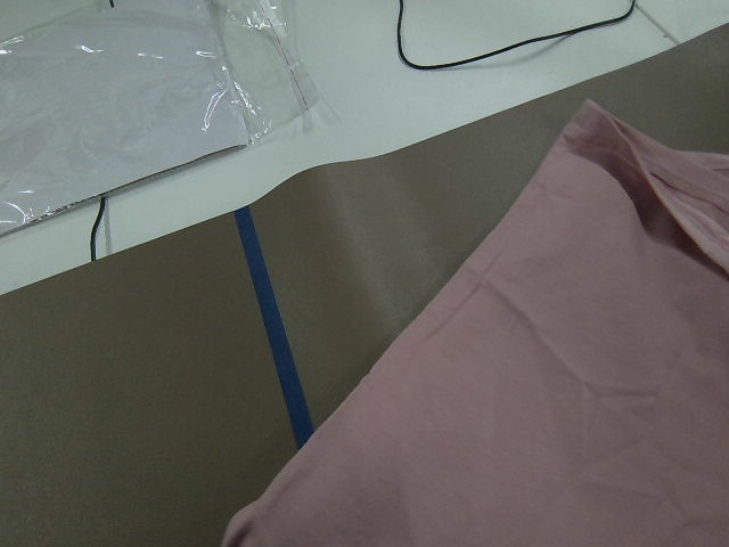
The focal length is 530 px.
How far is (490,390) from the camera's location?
253 millimetres

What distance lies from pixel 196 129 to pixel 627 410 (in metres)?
0.45

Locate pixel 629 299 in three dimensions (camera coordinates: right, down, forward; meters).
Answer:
(0.132, 0.011, 0.264)

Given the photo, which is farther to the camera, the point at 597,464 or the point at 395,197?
the point at 395,197

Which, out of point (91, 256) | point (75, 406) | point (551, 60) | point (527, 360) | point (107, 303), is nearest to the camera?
point (527, 360)

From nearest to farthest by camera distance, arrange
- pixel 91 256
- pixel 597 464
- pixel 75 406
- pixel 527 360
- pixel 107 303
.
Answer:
pixel 597 464 < pixel 527 360 < pixel 75 406 < pixel 107 303 < pixel 91 256

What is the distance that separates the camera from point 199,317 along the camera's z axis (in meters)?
0.30

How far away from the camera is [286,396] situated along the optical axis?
0.27m

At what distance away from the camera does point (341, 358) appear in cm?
27.2

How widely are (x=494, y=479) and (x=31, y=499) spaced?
0.22 m

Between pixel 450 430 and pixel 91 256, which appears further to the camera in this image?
pixel 91 256

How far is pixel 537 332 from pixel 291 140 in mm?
321

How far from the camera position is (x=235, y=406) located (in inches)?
10.54

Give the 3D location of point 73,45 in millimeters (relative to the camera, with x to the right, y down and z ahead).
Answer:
(-339, -269, 613)

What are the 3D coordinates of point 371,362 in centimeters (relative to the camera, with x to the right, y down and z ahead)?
(0.3, 4.4, 26.8)

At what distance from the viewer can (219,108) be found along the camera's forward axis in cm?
53.0

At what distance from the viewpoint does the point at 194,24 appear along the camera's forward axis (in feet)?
1.98

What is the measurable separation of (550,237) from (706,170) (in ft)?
0.32

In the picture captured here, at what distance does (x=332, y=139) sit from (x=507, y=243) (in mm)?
254

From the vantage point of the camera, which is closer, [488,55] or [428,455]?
[428,455]

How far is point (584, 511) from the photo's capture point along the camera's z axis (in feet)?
0.73

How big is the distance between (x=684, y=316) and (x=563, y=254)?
63 millimetres

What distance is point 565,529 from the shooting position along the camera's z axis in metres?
0.22
